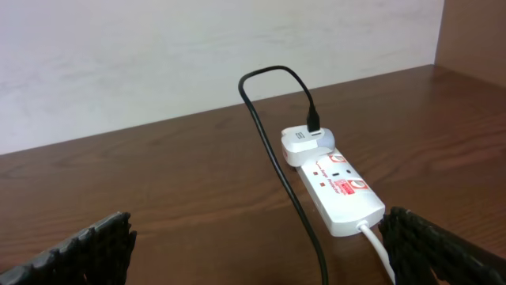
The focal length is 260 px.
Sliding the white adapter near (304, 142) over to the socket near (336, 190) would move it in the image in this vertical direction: down.
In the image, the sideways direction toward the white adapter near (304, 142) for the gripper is right.
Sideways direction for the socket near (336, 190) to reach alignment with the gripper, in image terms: left.
